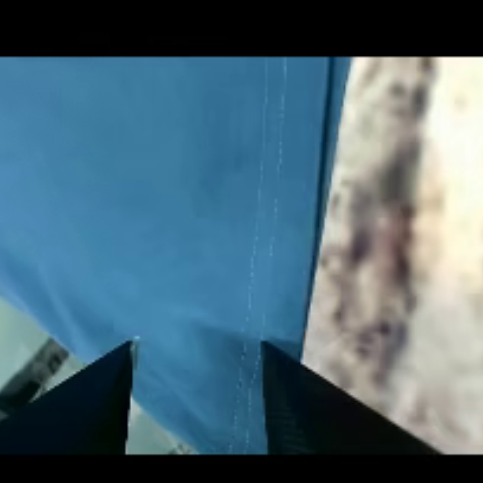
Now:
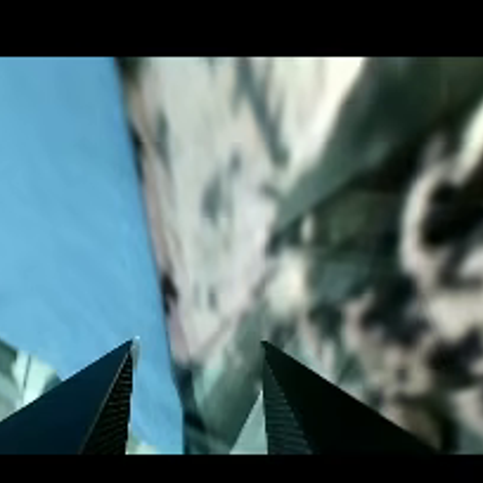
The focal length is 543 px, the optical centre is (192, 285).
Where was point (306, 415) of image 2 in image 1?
on the gripper
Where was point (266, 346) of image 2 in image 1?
on the gripper
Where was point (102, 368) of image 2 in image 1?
on the gripper
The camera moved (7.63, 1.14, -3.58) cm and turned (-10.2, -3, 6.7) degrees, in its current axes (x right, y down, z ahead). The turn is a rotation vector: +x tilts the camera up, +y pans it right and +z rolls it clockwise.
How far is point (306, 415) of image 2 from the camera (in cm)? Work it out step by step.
In image 1: it moves with the camera, so can't triangulate
Depth ~ 14.1 cm
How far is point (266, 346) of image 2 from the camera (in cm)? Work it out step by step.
In image 1: it moves with the camera, so can't triangulate
Depth ~ 19.1 cm
